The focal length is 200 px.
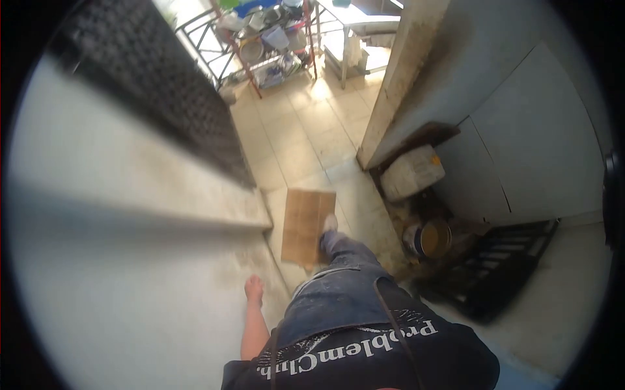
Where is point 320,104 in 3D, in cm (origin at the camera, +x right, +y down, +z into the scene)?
(7.7, -93.5, 178.5)

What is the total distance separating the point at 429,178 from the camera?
1039mm

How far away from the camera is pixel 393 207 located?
61.81 inches

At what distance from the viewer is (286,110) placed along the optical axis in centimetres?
182.4

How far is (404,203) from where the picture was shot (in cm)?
151.1

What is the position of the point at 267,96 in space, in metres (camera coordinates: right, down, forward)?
(-0.465, -1.063, 1.815)

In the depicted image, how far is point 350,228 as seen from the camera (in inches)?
60.30

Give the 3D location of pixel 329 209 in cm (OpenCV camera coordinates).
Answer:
(13.5, 7.2, 156.6)

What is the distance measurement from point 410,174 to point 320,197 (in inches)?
28.81

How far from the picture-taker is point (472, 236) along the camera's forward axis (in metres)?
1.378

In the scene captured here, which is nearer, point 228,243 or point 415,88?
point 415,88

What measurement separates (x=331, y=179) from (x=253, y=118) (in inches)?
39.87

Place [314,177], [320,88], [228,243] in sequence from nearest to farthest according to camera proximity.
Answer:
[228,243]
[314,177]
[320,88]

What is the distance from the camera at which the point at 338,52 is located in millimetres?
1383

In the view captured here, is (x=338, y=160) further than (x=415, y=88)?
Yes

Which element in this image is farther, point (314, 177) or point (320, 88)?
point (320, 88)

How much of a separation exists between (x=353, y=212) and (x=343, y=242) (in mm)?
734

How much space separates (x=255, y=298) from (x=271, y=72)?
6.653 feet

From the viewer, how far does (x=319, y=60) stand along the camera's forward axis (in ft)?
6.022

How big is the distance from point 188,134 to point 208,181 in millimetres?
222

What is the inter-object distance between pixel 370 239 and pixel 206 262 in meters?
1.223

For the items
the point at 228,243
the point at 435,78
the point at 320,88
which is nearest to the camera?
the point at 435,78

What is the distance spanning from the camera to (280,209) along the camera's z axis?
1.604m
